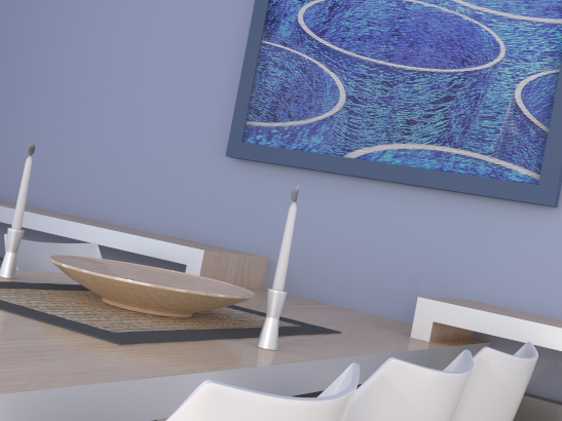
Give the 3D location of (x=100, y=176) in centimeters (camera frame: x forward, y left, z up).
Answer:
(390, 78, 15)

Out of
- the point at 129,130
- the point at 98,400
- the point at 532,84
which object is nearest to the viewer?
the point at 98,400

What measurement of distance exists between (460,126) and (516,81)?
0.23 meters

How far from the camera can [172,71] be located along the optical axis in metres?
3.78

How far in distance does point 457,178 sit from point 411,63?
0.45 metres

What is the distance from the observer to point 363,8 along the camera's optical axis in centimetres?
332

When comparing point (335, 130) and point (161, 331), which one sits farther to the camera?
point (335, 130)

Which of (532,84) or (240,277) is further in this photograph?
(240,277)

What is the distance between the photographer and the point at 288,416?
1.11m

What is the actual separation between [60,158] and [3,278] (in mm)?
1853

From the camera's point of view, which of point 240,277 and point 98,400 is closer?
point 98,400

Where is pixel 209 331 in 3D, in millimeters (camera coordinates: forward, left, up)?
(1974, 156, -262)

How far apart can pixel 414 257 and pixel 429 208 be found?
0.58 ft

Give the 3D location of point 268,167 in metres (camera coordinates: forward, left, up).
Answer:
(3.52, 0.05, 0.16)

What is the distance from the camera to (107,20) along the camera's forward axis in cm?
396

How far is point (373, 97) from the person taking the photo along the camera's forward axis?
327 centimetres

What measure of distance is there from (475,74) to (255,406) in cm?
225

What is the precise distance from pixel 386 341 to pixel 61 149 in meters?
2.08

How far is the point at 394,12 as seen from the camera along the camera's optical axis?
326 centimetres

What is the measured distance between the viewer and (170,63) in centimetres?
378

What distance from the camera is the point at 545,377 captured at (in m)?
2.97

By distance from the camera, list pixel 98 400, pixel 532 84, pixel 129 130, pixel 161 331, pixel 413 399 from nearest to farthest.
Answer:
pixel 98 400, pixel 413 399, pixel 161 331, pixel 532 84, pixel 129 130

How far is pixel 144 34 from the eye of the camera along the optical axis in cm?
386
